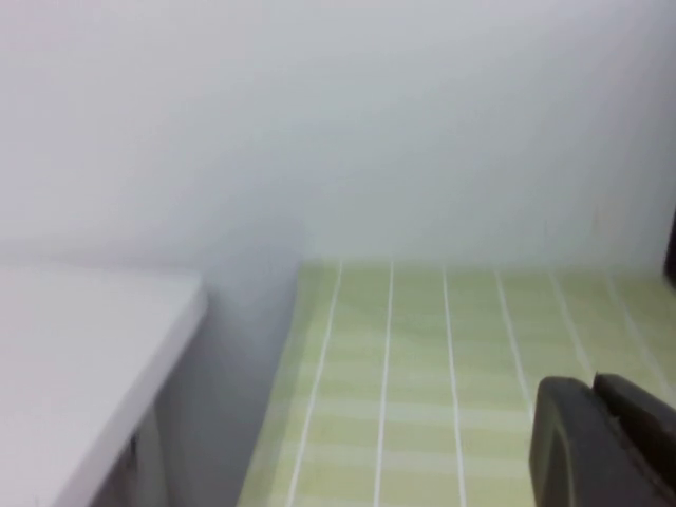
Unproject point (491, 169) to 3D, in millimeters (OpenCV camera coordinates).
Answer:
(139, -83, 590)

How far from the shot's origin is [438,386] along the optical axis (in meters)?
0.447

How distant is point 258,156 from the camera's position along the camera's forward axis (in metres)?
0.598

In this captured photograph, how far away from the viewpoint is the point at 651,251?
2.009ft

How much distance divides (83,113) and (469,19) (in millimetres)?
349

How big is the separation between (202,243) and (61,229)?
0.141 m

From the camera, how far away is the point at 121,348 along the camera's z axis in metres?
0.502

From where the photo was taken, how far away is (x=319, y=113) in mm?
576

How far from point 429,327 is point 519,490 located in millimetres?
167

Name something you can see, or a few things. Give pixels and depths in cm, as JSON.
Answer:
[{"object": "white ledge", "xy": [74, 360], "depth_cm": 48.9}]

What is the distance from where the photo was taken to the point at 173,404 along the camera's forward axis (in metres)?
0.739

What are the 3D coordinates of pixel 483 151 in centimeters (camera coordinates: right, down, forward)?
(13.0, -9.9, 58.3)

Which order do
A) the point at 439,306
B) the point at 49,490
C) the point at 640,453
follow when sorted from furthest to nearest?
the point at 439,306 > the point at 49,490 > the point at 640,453

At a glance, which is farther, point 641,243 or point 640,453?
point 641,243

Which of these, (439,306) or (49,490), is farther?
(439,306)

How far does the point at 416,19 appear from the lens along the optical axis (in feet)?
1.754

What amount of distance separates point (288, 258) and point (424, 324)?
18.4 cm

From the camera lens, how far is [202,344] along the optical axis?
27.57 inches
